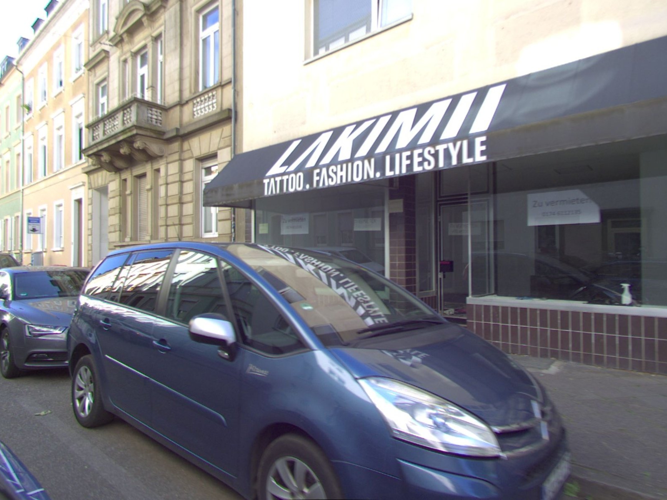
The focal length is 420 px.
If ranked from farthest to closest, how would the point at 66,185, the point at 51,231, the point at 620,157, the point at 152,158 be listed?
1. the point at 51,231
2. the point at 66,185
3. the point at 152,158
4. the point at 620,157

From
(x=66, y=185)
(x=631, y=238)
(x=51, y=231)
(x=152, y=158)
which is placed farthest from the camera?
(x=51, y=231)

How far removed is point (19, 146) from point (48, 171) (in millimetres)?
5777

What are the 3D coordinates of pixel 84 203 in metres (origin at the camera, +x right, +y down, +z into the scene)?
(-9.82, -1.79, 16.31)

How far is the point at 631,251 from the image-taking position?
43.8ft

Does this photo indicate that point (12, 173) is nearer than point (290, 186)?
No

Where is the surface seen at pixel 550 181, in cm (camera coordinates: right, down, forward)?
(531, -161, 1020)

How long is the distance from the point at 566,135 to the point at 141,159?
37.3 ft

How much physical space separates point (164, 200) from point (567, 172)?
10167mm

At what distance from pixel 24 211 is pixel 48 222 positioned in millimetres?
4338

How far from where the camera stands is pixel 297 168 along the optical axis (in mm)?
6773

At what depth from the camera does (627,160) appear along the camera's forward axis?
8.09 meters

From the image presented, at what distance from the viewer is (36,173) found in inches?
814

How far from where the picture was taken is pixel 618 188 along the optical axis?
35.2 ft

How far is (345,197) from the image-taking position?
11.9 metres

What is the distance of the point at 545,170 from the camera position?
895 cm

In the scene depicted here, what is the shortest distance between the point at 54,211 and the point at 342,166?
18008 millimetres

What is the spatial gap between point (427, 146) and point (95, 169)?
1435cm

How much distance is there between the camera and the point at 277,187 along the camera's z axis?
707 cm

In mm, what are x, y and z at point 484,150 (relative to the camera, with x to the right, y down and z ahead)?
(1732, -1106, 4767)

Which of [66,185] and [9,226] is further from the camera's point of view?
[9,226]

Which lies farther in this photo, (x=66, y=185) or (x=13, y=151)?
(x=13, y=151)

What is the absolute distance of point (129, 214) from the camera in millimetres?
13168
